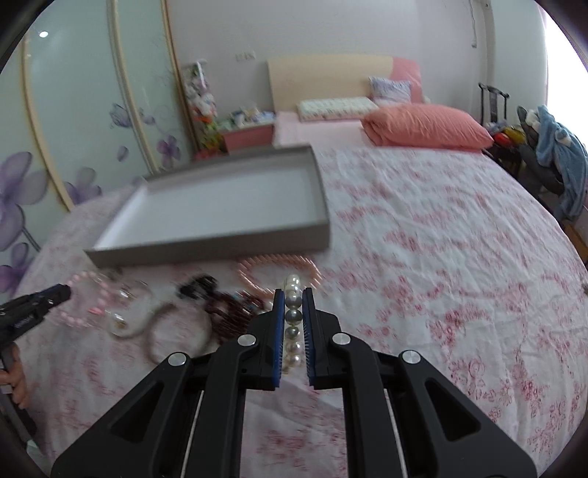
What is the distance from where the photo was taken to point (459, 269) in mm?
173

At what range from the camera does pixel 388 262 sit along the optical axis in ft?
0.636

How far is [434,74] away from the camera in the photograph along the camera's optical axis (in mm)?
1584

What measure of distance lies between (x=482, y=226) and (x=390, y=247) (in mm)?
142

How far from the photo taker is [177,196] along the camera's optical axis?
34.0cm

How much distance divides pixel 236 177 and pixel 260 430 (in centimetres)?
34.0

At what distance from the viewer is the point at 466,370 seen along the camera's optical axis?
10.7 centimetres

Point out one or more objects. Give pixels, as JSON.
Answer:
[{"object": "white pearl strand", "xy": [293, 316]}]

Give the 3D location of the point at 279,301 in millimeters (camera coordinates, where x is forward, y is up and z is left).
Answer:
(106, -30, 7)

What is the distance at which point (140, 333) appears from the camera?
0.162 m

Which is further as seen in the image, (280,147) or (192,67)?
(192,67)

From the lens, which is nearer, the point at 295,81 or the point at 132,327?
the point at 132,327

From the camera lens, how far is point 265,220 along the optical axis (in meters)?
0.259

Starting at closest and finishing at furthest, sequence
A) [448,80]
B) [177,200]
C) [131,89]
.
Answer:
[177,200]
[131,89]
[448,80]

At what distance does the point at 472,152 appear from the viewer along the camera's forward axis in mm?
901

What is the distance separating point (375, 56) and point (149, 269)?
236.5 cm

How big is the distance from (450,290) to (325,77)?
7.053 ft

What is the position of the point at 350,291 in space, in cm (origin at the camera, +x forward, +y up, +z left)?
(17.8, -4.3, -4.6)
